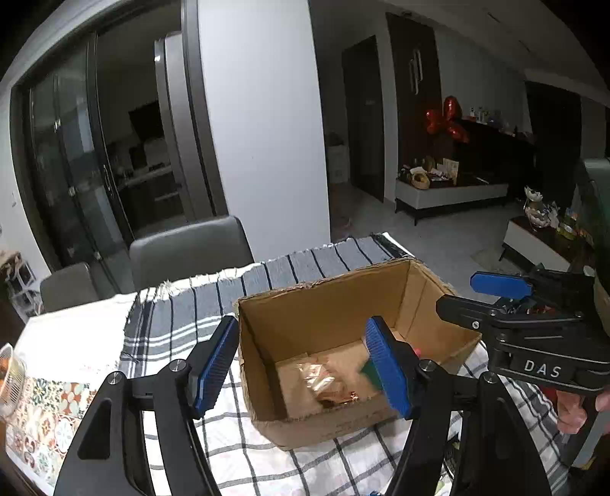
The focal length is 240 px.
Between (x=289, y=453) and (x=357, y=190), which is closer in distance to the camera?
(x=289, y=453)

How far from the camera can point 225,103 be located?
94.1 cm

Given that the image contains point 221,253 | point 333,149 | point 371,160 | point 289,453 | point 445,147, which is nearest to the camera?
point 289,453

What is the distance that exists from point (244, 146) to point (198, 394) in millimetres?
1243

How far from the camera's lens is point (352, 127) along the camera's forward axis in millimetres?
2868

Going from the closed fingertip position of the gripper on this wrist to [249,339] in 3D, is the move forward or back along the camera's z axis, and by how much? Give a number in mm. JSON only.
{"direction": "forward", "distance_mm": 134}

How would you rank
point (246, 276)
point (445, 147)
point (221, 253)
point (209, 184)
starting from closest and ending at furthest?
point (246, 276), point (221, 253), point (209, 184), point (445, 147)

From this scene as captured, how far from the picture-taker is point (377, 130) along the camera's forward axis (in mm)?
2361

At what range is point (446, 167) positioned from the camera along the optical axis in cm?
206.3

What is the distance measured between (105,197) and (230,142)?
0.894 m

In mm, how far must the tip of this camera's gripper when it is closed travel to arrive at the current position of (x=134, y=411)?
99

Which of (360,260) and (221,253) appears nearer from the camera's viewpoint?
(360,260)

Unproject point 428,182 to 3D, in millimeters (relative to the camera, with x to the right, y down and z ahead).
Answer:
(1193, -725, 1897)

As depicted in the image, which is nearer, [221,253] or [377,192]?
[221,253]

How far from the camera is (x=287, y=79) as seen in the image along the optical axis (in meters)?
0.947

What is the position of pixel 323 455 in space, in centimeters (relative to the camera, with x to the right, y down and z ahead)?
(2.7, 24.4, 21.6)

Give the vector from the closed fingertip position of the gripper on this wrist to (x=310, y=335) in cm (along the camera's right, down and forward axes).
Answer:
(1.2, 7.2, 18.6)

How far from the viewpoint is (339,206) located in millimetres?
2701

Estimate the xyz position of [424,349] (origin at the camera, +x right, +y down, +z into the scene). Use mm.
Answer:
(177, 131, 290)

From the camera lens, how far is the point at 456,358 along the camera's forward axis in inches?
6.66

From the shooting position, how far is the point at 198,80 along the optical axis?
83.0 cm

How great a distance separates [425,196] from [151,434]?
95.42 inches

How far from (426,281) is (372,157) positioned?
283.2 cm

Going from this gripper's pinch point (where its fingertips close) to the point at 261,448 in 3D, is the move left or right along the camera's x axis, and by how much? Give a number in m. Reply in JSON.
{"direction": "left", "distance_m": 0.052}

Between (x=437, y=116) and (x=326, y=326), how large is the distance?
8.542 ft

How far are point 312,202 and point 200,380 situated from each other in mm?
1370

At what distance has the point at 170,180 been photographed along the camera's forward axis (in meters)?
2.681
